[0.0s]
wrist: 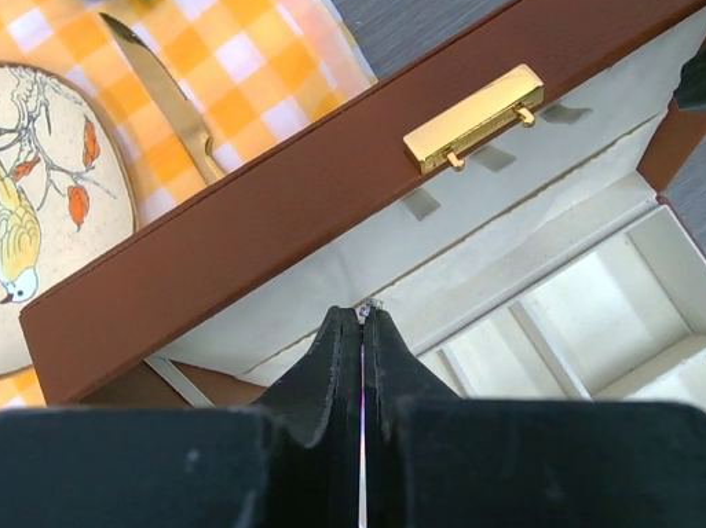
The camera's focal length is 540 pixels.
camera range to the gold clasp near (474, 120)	0.114 m
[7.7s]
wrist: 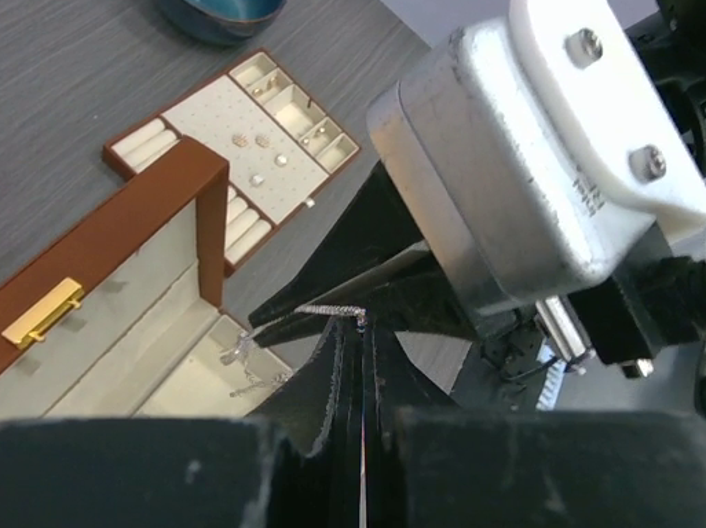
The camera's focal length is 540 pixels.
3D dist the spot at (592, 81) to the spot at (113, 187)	0.473 m
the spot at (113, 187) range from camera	0.480 m
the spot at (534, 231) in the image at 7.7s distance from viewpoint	0.075 m
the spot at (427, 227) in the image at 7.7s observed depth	0.088 m
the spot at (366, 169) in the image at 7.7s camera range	0.622 m
